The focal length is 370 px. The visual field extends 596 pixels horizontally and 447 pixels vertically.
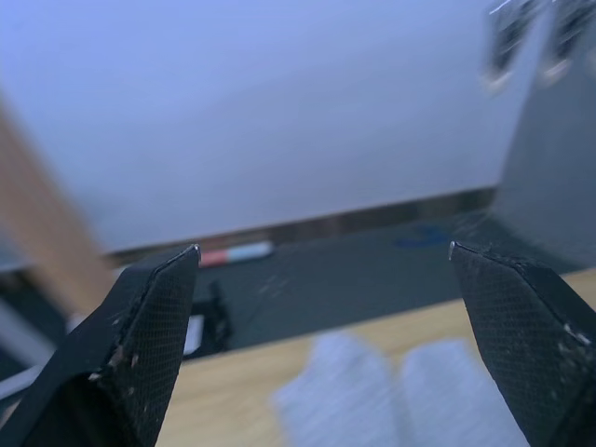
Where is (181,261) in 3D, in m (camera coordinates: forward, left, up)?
(0.087, 0.028, -0.009)

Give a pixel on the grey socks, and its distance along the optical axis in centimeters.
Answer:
(345,390), 27.6 centimeters

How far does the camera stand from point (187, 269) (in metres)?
0.092

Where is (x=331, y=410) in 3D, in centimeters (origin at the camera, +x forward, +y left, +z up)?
(27.0, -2.4, -13.9)

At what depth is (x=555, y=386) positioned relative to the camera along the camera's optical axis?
62 mm

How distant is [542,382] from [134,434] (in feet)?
0.240

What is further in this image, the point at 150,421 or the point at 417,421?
the point at 417,421

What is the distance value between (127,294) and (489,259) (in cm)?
7.7

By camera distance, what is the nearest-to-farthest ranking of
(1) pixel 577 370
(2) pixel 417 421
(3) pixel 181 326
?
(1) pixel 577 370 → (3) pixel 181 326 → (2) pixel 417 421

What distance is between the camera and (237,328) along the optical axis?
983 millimetres

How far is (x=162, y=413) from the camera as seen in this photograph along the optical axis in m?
0.074

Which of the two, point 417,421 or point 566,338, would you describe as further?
point 417,421

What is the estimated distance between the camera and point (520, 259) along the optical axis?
0.257 feet

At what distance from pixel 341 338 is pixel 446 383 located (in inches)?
3.34

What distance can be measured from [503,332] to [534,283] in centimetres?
1.5

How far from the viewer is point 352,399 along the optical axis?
27.1cm

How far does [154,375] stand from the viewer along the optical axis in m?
0.070

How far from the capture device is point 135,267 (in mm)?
80
